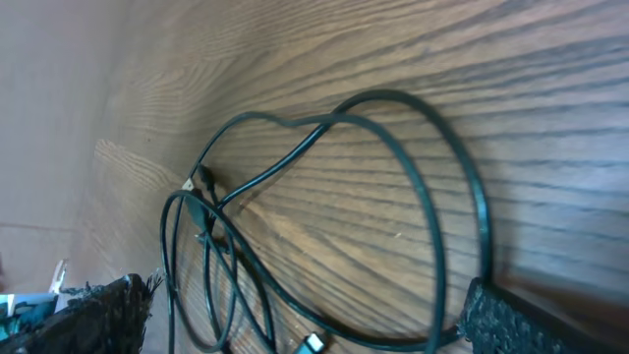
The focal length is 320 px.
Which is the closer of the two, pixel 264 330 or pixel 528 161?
pixel 528 161

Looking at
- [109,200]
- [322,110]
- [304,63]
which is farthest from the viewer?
[109,200]

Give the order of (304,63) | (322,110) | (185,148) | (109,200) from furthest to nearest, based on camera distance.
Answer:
(109,200)
(185,148)
(304,63)
(322,110)

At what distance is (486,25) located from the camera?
0.441 ft

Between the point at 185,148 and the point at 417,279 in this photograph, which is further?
the point at 185,148

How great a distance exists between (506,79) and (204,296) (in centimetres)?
25.4

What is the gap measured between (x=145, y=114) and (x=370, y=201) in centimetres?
43.8

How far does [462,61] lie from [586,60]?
0.043 meters

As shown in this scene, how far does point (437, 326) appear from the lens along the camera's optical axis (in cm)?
12.3

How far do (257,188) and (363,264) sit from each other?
10.5 cm

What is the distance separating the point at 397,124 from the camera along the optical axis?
15.7 centimetres

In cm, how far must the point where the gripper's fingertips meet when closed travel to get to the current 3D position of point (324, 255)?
8.2

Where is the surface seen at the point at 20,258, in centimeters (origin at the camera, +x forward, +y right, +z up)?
(68.5, -63.2, -18.0)

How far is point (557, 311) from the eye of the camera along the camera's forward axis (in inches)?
3.99

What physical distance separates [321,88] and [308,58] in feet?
0.100

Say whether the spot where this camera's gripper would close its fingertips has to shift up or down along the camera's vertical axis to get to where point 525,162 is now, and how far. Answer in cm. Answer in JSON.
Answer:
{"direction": "up", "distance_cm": 3.9}

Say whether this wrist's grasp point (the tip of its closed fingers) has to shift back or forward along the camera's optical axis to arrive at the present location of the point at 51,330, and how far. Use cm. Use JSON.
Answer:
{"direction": "back", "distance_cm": 3.4}

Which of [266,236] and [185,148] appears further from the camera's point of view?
[185,148]

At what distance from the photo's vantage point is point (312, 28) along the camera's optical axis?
221mm

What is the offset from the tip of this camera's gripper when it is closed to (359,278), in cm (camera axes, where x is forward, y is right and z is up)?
(6.2, 2.3, -1.6)

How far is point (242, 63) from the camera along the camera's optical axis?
0.939 ft

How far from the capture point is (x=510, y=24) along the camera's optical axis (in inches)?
5.01

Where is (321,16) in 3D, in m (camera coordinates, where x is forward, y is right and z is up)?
(0.216, 0.007, 0.108)

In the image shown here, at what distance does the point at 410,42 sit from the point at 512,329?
0.441 feet

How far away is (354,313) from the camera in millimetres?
155

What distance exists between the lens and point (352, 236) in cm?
16.5

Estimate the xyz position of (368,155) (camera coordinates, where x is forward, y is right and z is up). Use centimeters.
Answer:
(16.6, 2.9, 1.0)
